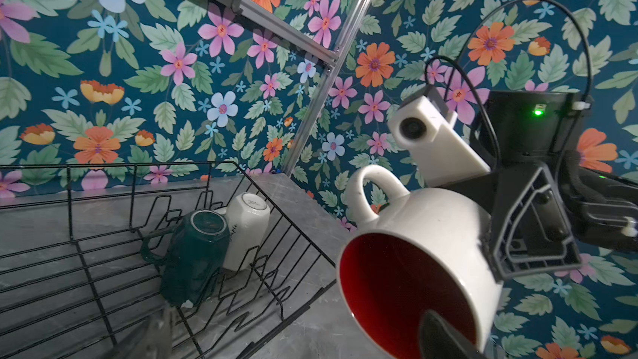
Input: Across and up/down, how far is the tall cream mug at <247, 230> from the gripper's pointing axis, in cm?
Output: It's 8 centimeters left and 16 centimeters down.
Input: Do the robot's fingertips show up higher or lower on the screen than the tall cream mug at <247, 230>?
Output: The robot's fingertips are lower in the camera image.
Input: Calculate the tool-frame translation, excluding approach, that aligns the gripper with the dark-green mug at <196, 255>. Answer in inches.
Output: Move 5 inches left and 5 inches down.
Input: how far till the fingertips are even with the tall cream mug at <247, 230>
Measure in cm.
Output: About 27 centimeters.
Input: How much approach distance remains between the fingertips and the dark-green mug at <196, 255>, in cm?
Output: The dark-green mug at <196, 255> is 19 centimeters ahead.
